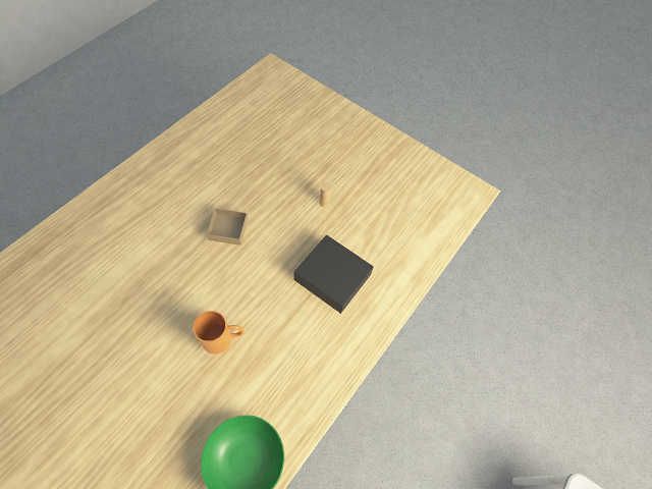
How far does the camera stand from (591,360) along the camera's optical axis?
84.25 inches

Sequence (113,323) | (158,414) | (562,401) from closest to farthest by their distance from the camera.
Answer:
(158,414) < (113,323) < (562,401)

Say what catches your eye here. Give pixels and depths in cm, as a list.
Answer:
- bowl (242, 454): 99.2 cm
- mug (213, 329): 112.6 cm
- tray (227, 226): 127.5 cm
- box (333, 273): 116.6 cm

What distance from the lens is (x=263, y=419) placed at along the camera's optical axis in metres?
0.99

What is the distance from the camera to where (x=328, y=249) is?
3.939 ft

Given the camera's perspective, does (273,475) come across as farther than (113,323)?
No

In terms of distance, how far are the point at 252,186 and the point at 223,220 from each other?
5.71 inches

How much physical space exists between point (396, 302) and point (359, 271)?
0.14 metres

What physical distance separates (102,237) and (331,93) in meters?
0.89

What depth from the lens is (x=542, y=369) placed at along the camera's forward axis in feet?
6.90

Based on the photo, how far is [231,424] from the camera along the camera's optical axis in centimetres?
99.3

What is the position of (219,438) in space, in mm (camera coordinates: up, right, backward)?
(-433, -237, -986)

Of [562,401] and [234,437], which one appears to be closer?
[234,437]

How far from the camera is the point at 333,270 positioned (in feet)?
3.84

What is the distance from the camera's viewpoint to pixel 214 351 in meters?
1.08

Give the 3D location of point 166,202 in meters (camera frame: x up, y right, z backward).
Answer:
(0.125, -0.471, -1.306)

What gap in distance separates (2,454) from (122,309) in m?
0.39

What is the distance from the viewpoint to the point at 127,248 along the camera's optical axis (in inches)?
48.25
